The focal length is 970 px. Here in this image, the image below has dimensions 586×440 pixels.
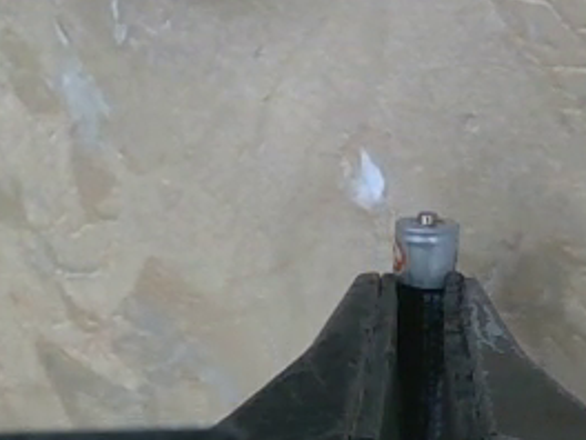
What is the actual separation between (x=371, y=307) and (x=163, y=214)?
0.081 metres

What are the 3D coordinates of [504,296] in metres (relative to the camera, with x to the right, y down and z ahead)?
(0.039, 0.014, 0.177)

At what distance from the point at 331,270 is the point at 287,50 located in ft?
0.140

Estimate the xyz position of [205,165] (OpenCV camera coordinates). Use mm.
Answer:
(-16, -11, 192)

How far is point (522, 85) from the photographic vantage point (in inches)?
6.60

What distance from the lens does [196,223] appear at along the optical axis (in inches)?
7.69

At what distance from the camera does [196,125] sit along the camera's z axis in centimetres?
19.1

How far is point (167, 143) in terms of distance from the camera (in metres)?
0.194

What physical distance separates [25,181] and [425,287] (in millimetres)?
103

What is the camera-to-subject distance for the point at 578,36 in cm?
16.3

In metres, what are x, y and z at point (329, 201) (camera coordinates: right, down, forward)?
(0.007, -0.004, 0.185)

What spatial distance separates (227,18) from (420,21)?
38 mm

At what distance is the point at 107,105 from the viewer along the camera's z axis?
0.646 ft

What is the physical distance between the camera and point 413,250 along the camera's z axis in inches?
5.39

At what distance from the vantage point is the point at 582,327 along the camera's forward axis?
0.173 meters

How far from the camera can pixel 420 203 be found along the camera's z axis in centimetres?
17.9
